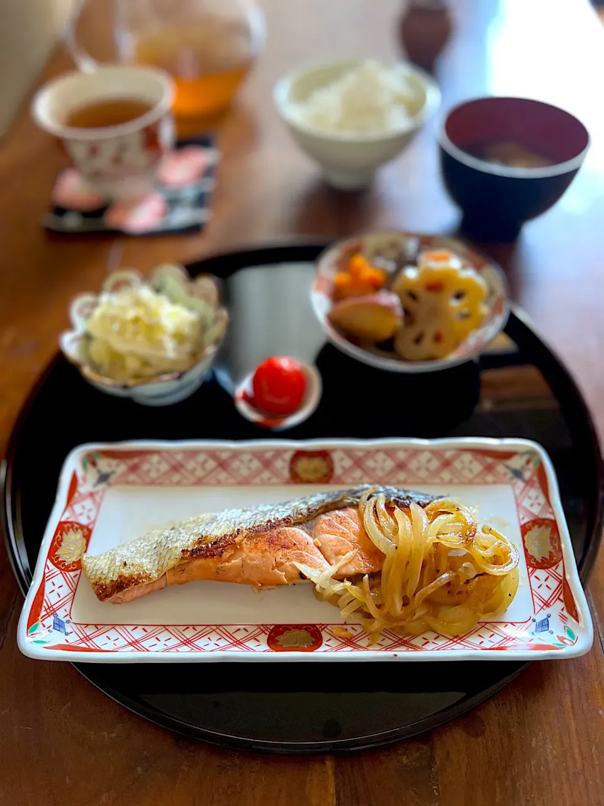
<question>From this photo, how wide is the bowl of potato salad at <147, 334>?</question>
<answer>Best guess: 8.4 cm.</answer>
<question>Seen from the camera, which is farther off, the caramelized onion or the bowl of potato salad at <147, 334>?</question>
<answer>The bowl of potato salad lies farther out.</answer>
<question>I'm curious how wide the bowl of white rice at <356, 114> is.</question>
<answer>Maybe 9.5 cm.</answer>
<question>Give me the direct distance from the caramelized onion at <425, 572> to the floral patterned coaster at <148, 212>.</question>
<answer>31.0 cm or so.</answer>
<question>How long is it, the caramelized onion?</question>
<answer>9.0 cm end to end.</answer>
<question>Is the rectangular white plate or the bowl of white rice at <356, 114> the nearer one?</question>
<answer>The rectangular white plate is closer to the camera.</answer>
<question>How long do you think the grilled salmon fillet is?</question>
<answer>close to 15.3 cm</answer>
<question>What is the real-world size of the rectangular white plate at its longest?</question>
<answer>About 23.5 cm.</answer>
